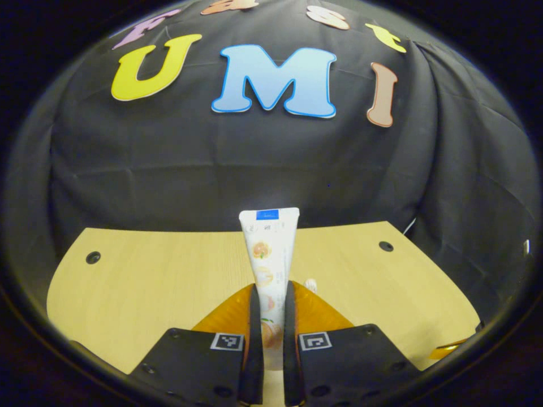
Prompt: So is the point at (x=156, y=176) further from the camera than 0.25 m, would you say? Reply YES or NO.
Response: YES

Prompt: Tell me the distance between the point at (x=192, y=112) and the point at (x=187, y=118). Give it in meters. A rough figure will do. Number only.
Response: 0.03

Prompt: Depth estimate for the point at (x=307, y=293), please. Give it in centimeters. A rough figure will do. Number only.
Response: 11

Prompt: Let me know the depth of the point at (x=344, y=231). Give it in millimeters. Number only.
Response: 657

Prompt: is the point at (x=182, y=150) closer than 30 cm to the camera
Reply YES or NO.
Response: NO

